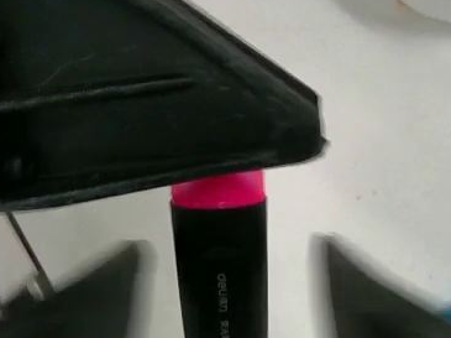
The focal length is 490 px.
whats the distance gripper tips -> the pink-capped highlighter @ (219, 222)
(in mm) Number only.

20

